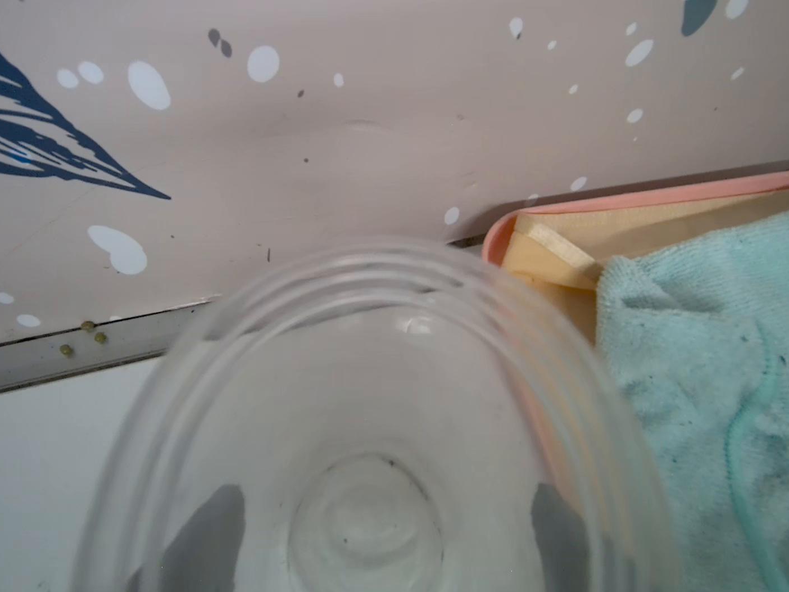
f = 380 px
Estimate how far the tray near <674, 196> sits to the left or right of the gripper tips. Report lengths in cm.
right 15.8 cm
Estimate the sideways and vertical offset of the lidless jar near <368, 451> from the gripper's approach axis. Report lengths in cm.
left 0.7 cm; down 3.8 cm
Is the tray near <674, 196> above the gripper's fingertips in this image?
yes
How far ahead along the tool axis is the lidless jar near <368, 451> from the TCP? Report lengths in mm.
~49 mm
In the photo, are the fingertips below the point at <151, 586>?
no
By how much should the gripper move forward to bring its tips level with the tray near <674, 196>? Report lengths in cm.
~14.5 cm
